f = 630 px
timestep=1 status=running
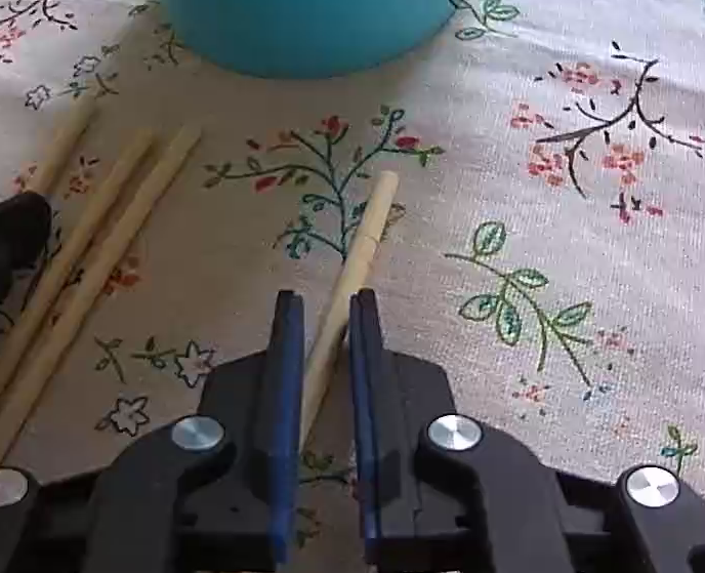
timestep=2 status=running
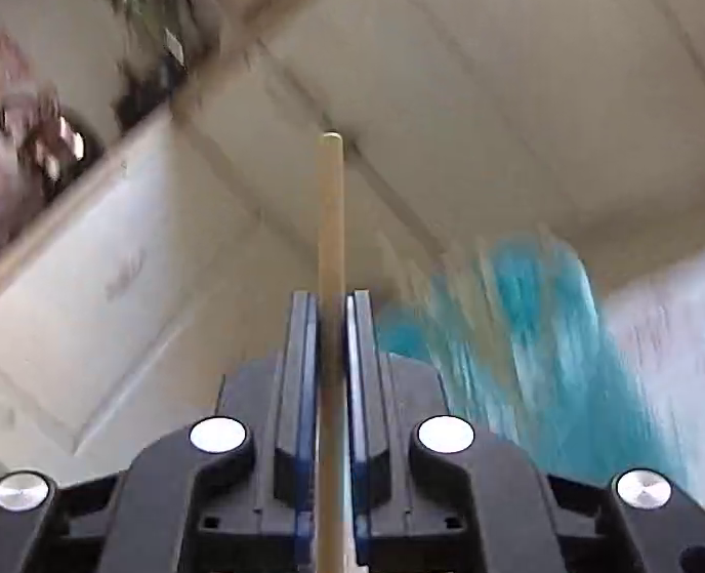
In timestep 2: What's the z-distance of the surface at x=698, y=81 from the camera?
886 mm
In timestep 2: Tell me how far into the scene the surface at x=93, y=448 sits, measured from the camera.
1231 mm
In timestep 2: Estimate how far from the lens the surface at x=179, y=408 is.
1381 mm
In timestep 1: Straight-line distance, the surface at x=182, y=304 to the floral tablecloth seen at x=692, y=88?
146 mm
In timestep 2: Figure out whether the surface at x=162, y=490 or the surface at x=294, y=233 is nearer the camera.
the surface at x=162, y=490
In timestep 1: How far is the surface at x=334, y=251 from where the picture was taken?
143 mm
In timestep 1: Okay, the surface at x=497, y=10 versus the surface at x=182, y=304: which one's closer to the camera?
the surface at x=182, y=304
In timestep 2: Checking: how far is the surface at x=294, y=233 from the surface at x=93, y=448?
747 mm
